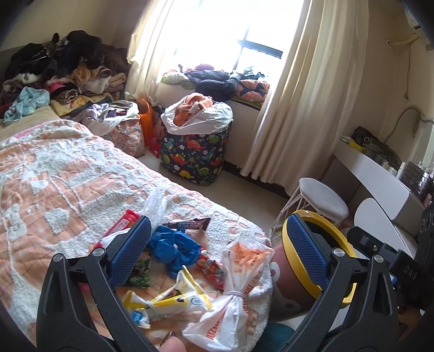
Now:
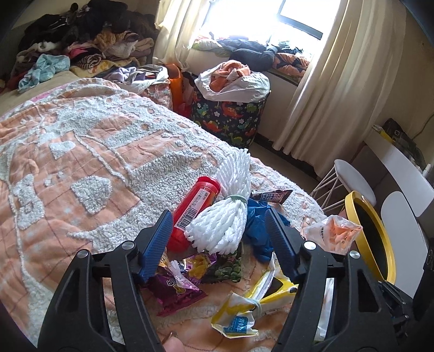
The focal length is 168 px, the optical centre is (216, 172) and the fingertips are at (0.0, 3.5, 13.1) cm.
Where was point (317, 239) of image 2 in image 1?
[225, 261]
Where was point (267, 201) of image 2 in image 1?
[185, 229]
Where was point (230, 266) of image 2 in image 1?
[141, 276]
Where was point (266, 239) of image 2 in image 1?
[172, 258]
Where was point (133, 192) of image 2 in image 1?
[83, 220]
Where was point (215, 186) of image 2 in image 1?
[135, 217]
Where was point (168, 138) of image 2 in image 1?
[113, 179]
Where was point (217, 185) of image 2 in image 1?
[137, 216]
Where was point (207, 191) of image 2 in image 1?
[128, 221]
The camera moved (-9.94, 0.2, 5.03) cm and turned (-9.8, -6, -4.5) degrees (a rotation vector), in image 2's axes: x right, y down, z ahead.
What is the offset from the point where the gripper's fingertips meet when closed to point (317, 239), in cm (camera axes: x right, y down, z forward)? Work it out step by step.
Same point in image 1: (225, 261)
Lens distortion: too large to triangulate
Estimated depth ≈ 16.8 cm
Right of the camera ≈ 12.5 cm
Down from the camera ≈ 8.3 cm
Offset = (right, down, depth) - fingertips = (12.5, 8.3, 16.8) - (0.0, 3.5, 13.1) = (12.5, 4.8, 3.7) cm
Between the fingers? no
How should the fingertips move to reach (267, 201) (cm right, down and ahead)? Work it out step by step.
Same point in image 1: (185, 229)
Lens distortion: too large to triangulate
Estimated depth ≈ 22.8 cm
Right of the camera ≈ 7.2 cm
Down from the camera ≈ 4.2 cm
Offset = (right, down, depth) - fingertips = (7.2, 4.2, 22.8) - (0.0, 3.5, 13.1) = (7.2, 0.7, 9.7) cm
Between the fingers? no
